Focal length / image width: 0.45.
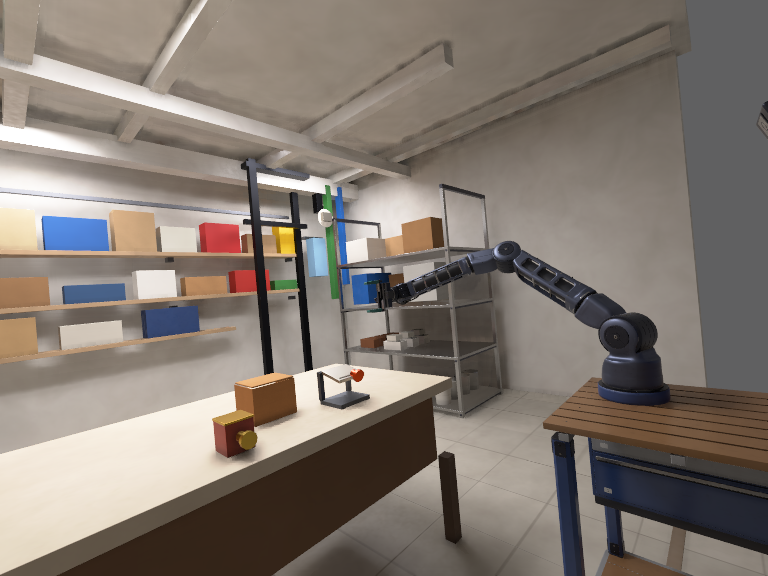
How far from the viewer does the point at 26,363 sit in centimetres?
324.5

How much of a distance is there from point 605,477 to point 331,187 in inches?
190.11

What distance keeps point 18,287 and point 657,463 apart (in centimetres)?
435.4

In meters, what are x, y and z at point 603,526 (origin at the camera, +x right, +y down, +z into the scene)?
(1.093, 1.187, 1.794)

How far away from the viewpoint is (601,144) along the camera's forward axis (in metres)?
3.40

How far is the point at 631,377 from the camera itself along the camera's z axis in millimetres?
1141

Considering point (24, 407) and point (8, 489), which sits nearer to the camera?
point (8, 489)

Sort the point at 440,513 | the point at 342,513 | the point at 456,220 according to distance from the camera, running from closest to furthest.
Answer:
the point at 342,513 < the point at 440,513 < the point at 456,220

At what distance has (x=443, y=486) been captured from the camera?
5.880 ft

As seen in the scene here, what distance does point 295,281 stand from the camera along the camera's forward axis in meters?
4.97

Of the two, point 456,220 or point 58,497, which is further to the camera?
point 456,220

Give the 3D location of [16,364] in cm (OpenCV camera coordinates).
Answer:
(-326.2, 67.9, 319.9)

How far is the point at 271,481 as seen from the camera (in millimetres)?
1135

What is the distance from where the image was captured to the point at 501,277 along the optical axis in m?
4.15

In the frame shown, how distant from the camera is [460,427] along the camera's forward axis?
318.1cm

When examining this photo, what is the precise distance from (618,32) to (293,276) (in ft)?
14.52

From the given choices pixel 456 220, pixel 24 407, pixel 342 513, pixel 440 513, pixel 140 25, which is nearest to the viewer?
pixel 342 513

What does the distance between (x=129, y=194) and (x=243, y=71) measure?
2114 millimetres

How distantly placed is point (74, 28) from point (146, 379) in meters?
3.16

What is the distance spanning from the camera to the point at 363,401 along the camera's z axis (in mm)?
1516

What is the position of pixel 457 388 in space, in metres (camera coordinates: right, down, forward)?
(0.695, 0.950, 3.406)

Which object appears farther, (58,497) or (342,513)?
(342,513)

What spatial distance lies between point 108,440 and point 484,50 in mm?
3337
